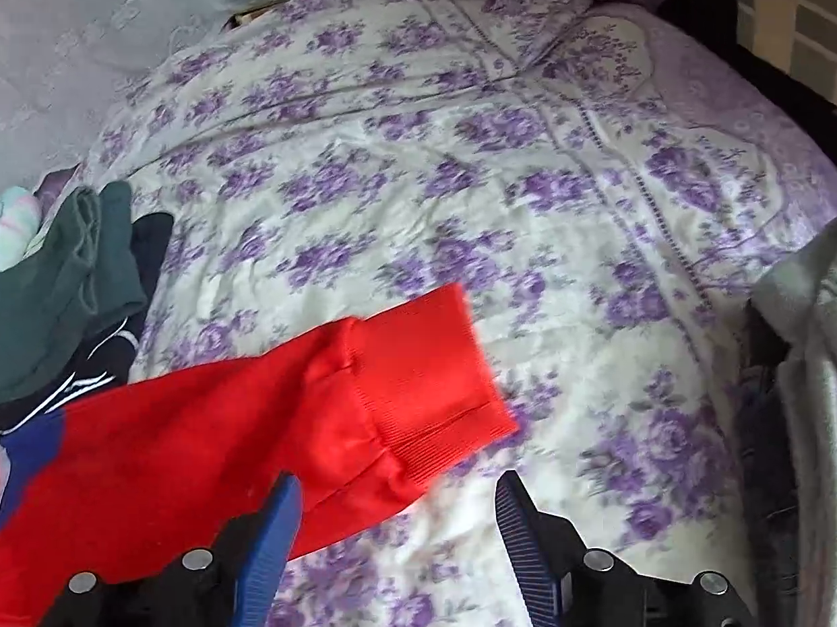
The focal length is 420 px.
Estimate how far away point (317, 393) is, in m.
0.17
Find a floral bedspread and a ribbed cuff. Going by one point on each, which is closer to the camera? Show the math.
Floral bedspread: pixel (492, 118), depth ≈ 29.2 cm
Ribbed cuff: pixel (432, 400), depth ≈ 16.8 cm
Depths: 16.8 < 29.2
Answer: ribbed cuff
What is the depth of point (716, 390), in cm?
15.4
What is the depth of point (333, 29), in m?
0.34
